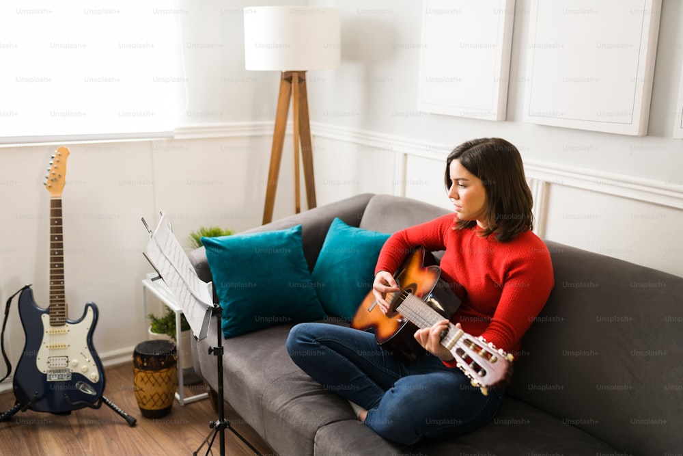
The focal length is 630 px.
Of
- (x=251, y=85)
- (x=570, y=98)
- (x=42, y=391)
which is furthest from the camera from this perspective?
(x=251, y=85)

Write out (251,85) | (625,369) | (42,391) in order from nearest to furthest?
(625,369) < (42,391) < (251,85)

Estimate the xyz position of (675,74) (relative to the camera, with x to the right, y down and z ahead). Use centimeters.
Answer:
(97, -44, 184)

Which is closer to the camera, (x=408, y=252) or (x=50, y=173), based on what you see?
(x=408, y=252)

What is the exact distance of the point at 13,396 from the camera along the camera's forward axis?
2.81 m

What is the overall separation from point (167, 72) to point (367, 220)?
1.23m

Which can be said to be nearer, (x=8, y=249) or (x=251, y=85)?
(x=8, y=249)

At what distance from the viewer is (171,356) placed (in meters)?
2.59

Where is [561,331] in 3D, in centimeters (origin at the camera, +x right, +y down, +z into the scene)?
(64, 30, 185)

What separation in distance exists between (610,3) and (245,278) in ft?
5.04

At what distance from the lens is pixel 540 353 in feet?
6.22

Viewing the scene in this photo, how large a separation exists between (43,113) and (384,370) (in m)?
1.90

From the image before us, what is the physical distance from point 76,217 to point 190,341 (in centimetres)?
78

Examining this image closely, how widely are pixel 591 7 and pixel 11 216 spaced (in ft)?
7.95

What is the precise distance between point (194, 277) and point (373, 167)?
139 centimetres

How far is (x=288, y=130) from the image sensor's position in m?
3.45

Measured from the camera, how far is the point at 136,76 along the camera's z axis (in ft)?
9.75

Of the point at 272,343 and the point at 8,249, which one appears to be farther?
the point at 8,249

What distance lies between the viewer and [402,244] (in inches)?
86.0

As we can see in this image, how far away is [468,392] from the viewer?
68.9 inches

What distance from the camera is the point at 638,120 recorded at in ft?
6.26

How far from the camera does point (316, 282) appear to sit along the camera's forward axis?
8.32 ft

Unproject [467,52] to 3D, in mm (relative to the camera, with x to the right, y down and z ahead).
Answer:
(491, -681, 2471)
